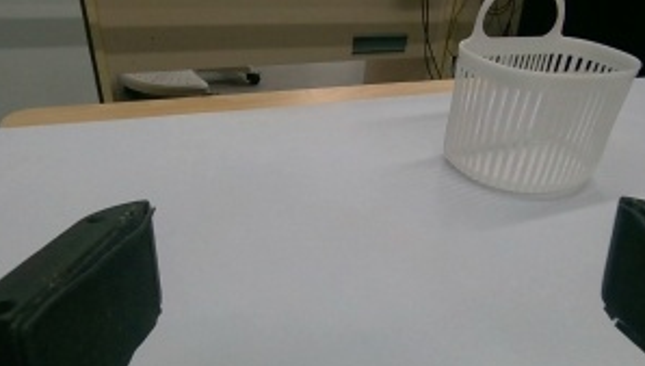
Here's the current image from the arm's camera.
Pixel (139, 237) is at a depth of 8.1 centimetres.
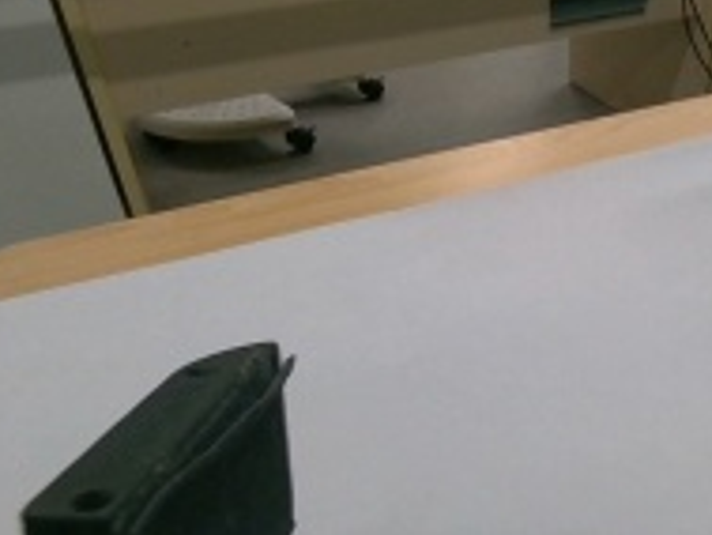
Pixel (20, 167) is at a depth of 139.7 centimetres.
